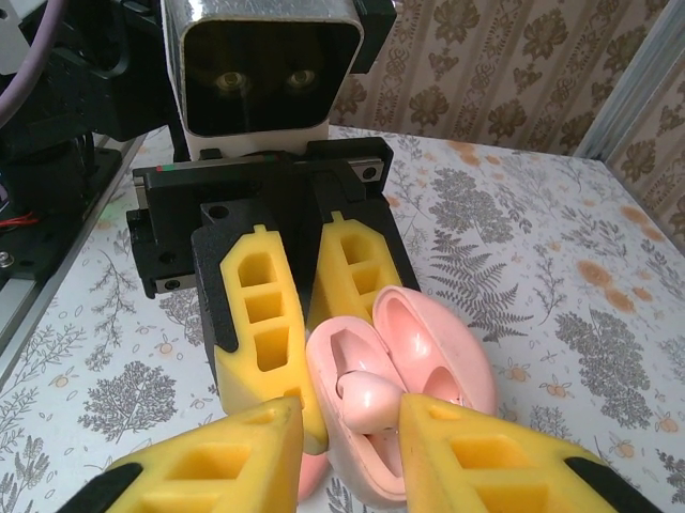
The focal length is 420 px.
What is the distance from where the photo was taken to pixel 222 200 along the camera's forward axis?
0.139 m

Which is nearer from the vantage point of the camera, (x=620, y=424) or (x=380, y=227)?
(x=380, y=227)

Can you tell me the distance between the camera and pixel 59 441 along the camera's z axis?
0.890ft

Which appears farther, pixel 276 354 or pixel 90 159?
pixel 90 159

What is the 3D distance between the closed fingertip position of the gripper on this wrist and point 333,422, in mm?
11

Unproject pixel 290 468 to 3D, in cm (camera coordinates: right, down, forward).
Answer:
(-1.0, 4.0, 7.9)

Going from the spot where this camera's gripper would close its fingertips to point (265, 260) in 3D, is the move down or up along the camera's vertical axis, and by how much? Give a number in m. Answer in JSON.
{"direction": "up", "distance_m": 0.034}

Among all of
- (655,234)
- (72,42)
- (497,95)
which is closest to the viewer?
(72,42)

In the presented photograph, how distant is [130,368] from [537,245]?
452mm

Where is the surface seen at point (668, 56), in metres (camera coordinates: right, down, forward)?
(0.490, -0.304, 0.628)

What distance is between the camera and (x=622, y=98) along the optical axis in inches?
27.03

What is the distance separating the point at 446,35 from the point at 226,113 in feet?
2.027

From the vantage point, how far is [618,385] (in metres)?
0.377

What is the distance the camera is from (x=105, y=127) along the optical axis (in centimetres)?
22.4

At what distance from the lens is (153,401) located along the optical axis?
30.0 centimetres

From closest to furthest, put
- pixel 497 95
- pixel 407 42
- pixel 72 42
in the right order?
pixel 72 42, pixel 407 42, pixel 497 95

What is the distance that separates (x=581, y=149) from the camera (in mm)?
760

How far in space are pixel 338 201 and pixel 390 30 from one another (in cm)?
5.3

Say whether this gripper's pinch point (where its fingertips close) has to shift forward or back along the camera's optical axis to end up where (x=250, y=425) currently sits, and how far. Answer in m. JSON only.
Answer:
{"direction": "back", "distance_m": 0.017}

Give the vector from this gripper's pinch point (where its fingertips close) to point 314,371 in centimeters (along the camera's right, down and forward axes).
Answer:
(-0.9, -0.5, 1.6)

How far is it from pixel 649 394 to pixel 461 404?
0.385 m

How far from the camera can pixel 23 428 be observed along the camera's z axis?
0.273 m

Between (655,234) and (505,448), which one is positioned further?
(655,234)

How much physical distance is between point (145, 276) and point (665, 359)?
476 mm

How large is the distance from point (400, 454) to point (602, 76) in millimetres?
788

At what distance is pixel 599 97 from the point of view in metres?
0.702

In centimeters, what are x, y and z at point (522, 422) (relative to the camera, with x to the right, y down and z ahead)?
(14.3, 13.5, 33.5)
